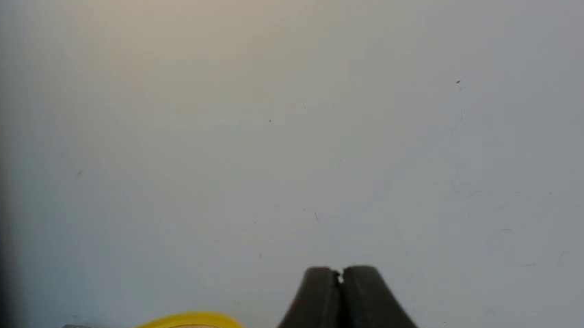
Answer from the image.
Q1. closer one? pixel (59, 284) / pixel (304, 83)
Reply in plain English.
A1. Pixel (304, 83).

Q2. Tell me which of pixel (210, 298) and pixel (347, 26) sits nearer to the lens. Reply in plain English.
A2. I'd say pixel (347, 26).

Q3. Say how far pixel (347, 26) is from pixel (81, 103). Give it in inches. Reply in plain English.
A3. It comes to 20.1 inches.

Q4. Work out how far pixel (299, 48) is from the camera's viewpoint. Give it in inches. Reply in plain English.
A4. It's 29.8 inches away.

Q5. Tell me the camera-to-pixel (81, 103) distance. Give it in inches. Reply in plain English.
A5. About 40.2 inches.

